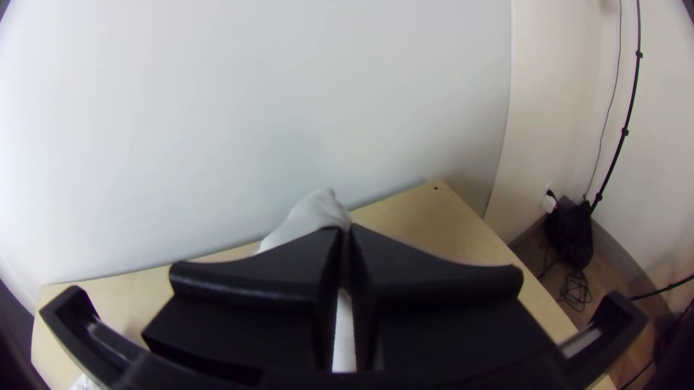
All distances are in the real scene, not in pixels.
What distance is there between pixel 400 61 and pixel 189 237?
45.3cm

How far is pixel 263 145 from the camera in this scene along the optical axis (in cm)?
33.5

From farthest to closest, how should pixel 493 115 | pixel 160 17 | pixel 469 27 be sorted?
pixel 493 115, pixel 469 27, pixel 160 17

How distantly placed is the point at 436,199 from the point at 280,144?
0.258 meters

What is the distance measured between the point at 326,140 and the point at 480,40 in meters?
0.342

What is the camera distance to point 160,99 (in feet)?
0.813

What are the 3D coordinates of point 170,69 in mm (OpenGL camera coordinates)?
(-218, 119, -236)

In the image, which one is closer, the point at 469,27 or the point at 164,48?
the point at 164,48

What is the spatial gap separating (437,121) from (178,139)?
0.424 metres

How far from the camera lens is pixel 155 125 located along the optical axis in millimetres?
259

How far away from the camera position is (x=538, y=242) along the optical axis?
1.059 meters

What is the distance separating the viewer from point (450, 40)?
0.353m

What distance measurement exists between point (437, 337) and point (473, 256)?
1.017 feet

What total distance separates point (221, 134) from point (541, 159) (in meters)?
0.966

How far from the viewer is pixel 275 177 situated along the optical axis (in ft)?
1.200

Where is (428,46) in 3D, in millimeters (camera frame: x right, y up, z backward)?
(130, 187, -346)

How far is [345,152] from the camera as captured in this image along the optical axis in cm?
38.8

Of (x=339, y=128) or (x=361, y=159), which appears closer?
(x=339, y=128)

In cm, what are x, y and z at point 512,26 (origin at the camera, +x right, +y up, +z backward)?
(35.8, 29.7, -38.0)

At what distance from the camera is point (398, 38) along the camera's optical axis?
324 mm

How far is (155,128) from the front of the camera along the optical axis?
26.2cm

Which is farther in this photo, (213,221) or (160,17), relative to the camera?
(213,221)

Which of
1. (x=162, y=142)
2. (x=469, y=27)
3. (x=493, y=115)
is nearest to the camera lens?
(x=162, y=142)
